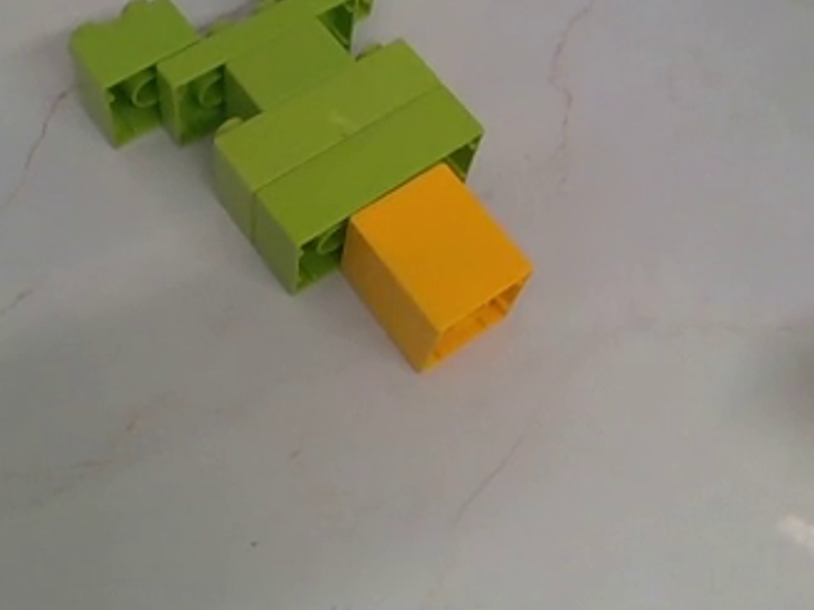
The part-built carrot lies to the gripper's left.
